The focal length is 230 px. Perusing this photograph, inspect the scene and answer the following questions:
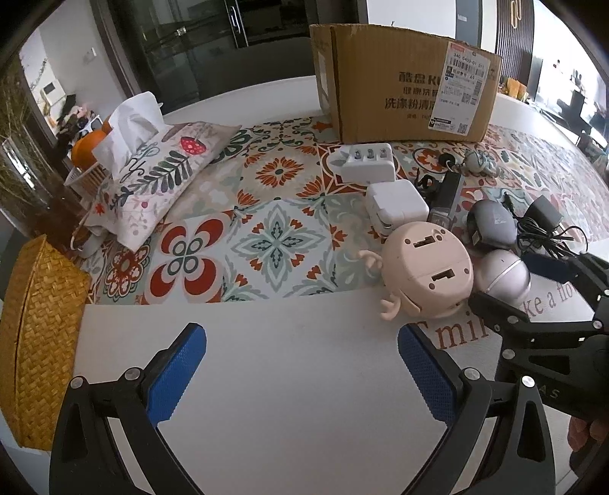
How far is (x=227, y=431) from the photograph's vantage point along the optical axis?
0.412ft

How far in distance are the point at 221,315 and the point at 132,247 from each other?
11.8 centimetres

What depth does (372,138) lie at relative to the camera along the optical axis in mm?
249

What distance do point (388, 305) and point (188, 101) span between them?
1777 mm

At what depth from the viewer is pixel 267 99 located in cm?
40.2

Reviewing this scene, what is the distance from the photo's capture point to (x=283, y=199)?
0.737ft

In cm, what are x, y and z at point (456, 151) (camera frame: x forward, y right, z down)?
(24.2, 21.0, -14.6)

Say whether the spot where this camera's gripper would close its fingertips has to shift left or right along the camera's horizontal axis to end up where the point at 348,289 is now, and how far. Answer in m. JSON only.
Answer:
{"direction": "right", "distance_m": 0.035}

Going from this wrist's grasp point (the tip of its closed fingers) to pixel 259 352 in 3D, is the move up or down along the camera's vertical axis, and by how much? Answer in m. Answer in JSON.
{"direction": "down", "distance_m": 0.031}

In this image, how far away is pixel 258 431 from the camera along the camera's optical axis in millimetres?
125

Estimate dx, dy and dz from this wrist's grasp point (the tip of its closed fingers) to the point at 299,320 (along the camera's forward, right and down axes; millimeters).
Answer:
(33, -2, 9)

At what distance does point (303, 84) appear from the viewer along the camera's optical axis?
433mm

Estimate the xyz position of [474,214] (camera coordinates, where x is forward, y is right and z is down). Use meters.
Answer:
(0.161, 0.150, -0.038)

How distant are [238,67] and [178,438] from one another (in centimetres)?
78.5

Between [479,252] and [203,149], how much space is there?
326 mm

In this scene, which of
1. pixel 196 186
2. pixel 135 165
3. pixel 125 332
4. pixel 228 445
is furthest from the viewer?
pixel 196 186

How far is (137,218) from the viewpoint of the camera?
194mm

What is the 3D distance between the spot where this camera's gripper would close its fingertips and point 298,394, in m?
0.06

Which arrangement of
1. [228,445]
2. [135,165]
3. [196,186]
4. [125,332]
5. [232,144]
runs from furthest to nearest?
1. [232,144]
2. [196,186]
3. [135,165]
4. [125,332]
5. [228,445]

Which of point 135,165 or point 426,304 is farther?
point 135,165

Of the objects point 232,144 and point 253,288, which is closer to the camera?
point 253,288

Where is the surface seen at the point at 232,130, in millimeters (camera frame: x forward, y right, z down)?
(285, -98, -182)

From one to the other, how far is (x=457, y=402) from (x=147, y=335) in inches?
8.84

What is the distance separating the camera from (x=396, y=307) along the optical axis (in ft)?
0.42

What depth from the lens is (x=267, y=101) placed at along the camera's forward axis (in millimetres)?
393

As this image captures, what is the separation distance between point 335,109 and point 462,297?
23.2cm

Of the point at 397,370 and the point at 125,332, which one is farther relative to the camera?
the point at 125,332
